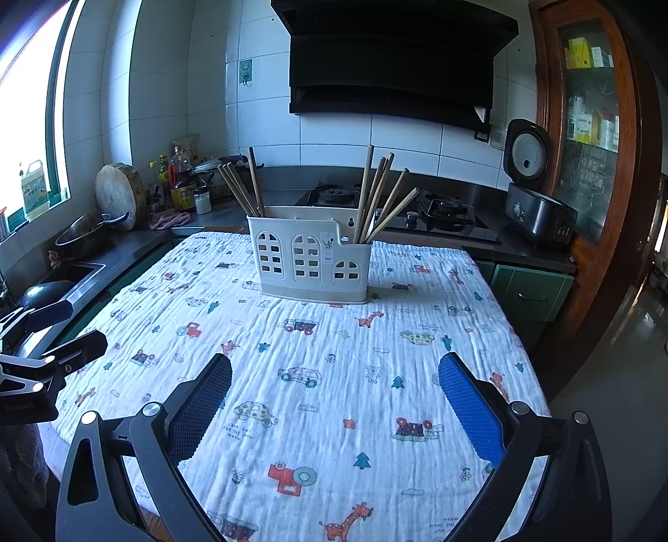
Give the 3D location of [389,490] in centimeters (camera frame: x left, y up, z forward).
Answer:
(-5.3, -19.5, 17.9)

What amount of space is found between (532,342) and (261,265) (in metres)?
1.117

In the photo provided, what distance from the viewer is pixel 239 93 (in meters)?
0.956

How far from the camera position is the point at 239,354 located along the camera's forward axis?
12.85 inches

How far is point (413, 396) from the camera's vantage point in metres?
0.274

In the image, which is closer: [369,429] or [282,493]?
[282,493]

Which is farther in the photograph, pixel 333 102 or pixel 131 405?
pixel 333 102

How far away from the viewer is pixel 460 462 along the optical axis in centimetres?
19.5

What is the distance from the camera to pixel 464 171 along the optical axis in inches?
40.94

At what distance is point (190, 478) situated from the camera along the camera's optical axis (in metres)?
0.172

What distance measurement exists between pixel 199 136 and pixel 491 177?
153.9cm

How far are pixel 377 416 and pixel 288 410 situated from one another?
9.9 centimetres

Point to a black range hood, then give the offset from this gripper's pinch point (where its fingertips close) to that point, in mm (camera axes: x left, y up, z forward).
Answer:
[392, 66], offset (-244, 933, 627)

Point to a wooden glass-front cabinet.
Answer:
[593, 104]

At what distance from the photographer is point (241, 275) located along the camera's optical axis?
50.0cm

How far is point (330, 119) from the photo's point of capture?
1008mm

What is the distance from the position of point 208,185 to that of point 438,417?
1.031 meters

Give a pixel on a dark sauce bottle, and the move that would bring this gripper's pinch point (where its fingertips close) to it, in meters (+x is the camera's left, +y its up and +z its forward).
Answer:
[182,190], offset (0.624, 0.424, 0.752)

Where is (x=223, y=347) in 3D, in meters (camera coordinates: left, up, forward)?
(0.156, -0.090, 0.335)

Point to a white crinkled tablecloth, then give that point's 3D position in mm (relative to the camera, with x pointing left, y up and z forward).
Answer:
(334,358), at (-1, -97, 327)

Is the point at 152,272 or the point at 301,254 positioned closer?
the point at 301,254
